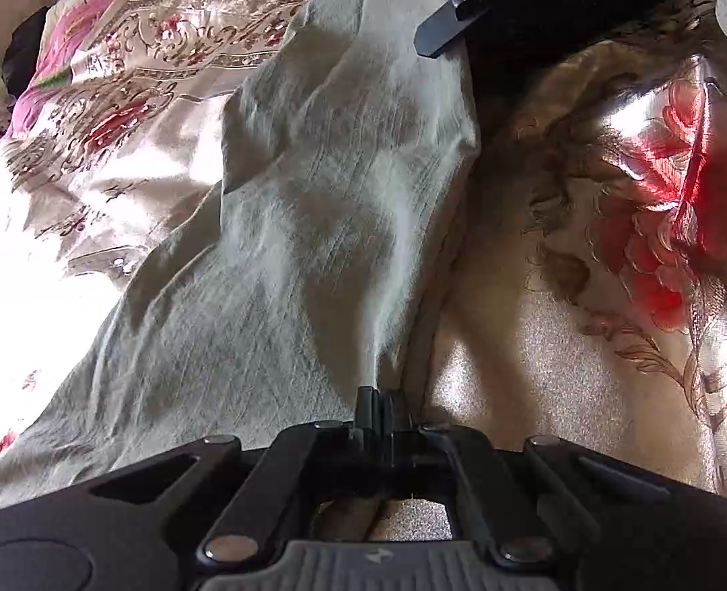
What's the depth of the spot at <549, 273> in this frame? Answer: 7.0 in
How far is the spot at <687, 470> from me, looking through this camera? Answer: 4.7 in
Is the spot at <192, 206> nearer the camera than the spot at <392, 35> is? Answer: no
